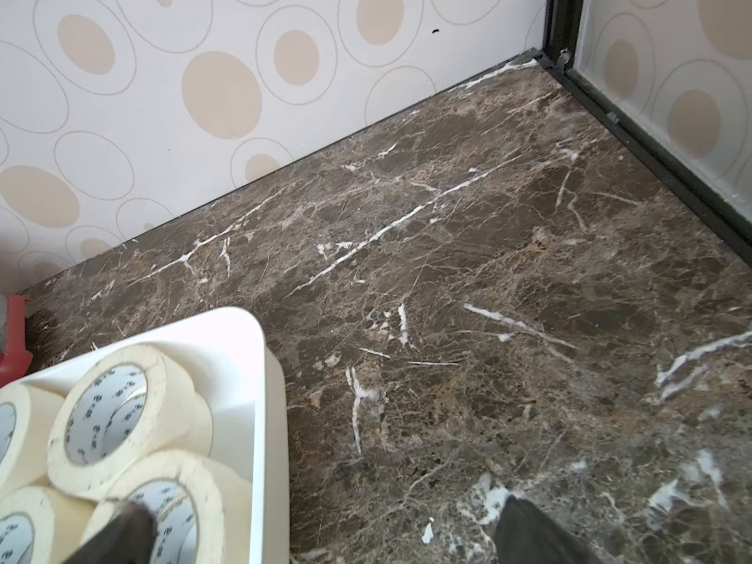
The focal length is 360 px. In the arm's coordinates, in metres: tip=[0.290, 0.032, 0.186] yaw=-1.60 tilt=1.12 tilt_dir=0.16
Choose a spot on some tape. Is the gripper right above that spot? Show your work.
Tape: at (16, 435)
Spot straight below the gripper: (429, 561)
Error right in the picture: about -0.331 m
Error up in the picture: about 0.086 m
Picture right, in the arm's axes = (cos(yaw), sin(yaw)) = (cos(-1.60), sin(-1.60)) = (-0.029, -1.000)
Picture up, in the arm's axes = (-sin(yaw), cos(yaw)) = (1.000, -0.029)
Move = error right * picture right + error up * picture up = -0.331 * (-0.029, -1.000) + 0.086 * (1.000, -0.029) = (0.096, 0.329) m
Goal = tip + move = (0.290, 0.032) + (0.096, 0.329) = (0.386, 0.361) m
Distance to move = sqrt(0.096^2 + 0.329^2) = 0.343 m
Lined up (within 0.02 m)? 0.343 >= 0.02, so no
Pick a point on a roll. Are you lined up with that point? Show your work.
Roll: at (104, 408)
Spot straight below the gripper: (429, 561)
Error right in the picture: about -0.257 m
Error up in the picture: about 0.107 m
Picture right, in the arm's axes = (cos(yaw), sin(yaw)) = (cos(-1.60), sin(-1.60)) = (-0.029, -1.000)
Picture up, in the arm's axes = (-sin(yaw), cos(yaw)) = (1.000, -0.029)
Move = error right * picture right + error up * picture up = -0.257 * (-0.029, -1.000) + 0.107 * (1.000, -0.029) = (0.114, 0.254) m
Goal = tip + move = (0.290, 0.032) + (0.114, 0.254) = (0.404, 0.286) m
Distance to move = sqrt(0.114^2 + 0.254^2) = 0.278 m
Lined up (within 0.02 m)? 0.278 >= 0.02, so no
